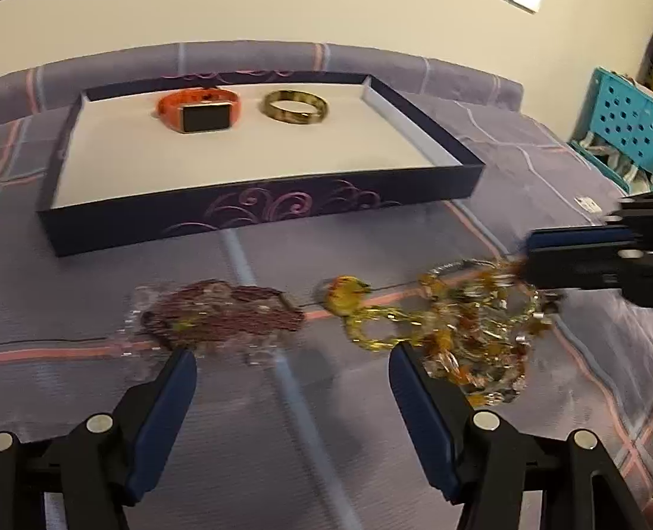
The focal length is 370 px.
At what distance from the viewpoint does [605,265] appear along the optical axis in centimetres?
11.7

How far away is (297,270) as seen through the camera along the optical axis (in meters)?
0.189

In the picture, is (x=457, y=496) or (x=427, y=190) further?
(x=427, y=190)

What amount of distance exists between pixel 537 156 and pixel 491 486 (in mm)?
430

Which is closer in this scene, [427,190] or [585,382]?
[585,382]

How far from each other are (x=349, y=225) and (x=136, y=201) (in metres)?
0.123

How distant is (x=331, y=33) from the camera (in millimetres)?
396

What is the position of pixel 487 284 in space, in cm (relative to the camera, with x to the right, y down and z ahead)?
(8.5, 1.0, 18.1)

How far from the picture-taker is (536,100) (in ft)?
2.046

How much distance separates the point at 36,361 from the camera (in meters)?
0.118

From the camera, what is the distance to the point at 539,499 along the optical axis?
11.9 centimetres

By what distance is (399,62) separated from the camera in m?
0.439

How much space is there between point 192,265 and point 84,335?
0.216ft

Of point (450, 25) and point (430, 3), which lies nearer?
point (430, 3)

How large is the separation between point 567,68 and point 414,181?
70.8cm

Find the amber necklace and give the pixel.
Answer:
[460,324]

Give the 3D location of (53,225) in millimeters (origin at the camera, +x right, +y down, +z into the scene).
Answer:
(-136, -20, 145)

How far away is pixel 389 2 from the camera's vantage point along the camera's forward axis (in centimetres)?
38.8
